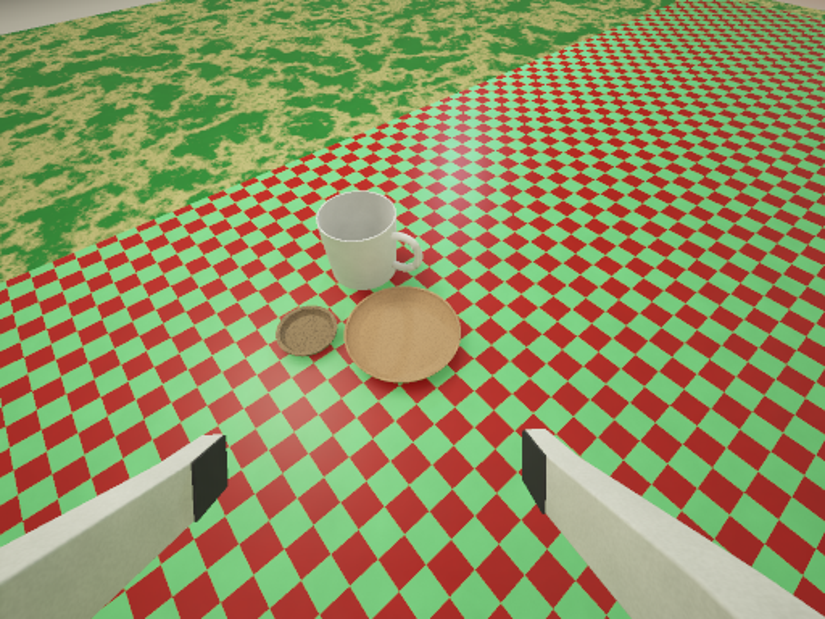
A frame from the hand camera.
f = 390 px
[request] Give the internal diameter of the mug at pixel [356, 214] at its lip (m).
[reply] 0.092
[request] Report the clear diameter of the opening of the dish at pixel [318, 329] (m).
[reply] 0.062
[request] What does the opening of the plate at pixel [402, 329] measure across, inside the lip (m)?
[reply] 0.129
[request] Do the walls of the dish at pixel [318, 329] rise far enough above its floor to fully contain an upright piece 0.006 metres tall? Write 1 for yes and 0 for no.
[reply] 1
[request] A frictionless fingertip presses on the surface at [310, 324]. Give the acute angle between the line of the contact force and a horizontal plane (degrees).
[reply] 89
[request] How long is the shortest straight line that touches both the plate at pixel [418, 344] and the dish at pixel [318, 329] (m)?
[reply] 0.010
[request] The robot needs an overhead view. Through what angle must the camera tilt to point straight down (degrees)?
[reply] 38
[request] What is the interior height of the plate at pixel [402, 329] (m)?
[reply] 0.011
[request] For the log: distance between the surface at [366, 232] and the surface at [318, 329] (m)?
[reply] 0.159
